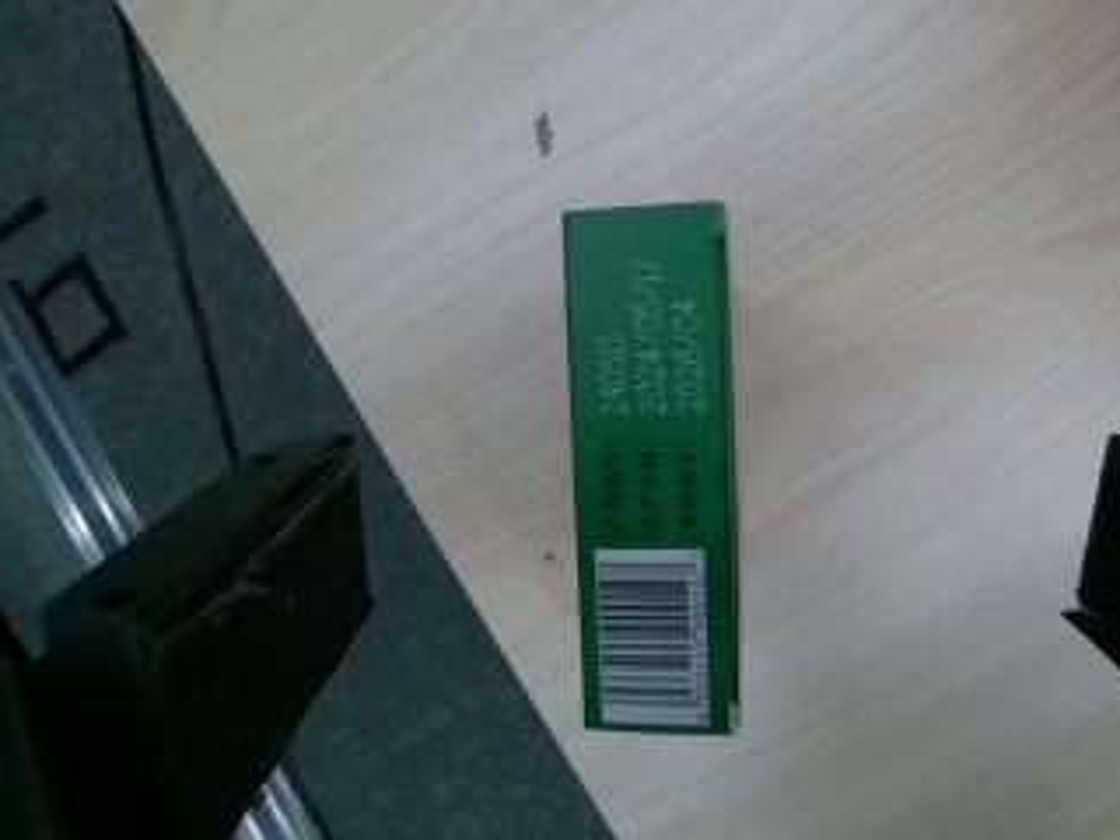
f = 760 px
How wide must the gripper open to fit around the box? The box: about 2.7 centimetres.
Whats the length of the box It's about 8.9 centimetres long.
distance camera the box Around 12.4 centimetres.
